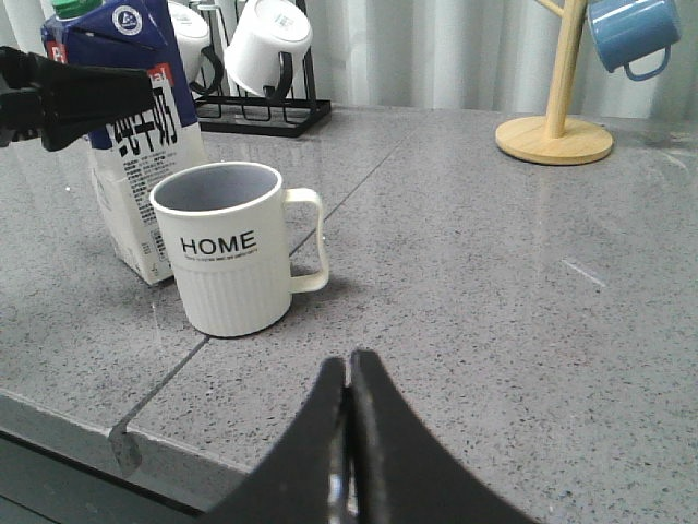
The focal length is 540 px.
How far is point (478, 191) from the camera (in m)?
0.537
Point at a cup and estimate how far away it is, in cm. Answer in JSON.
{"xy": [225, 255], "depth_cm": 32.8}
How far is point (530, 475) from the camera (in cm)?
26.1
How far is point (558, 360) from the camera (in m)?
0.326
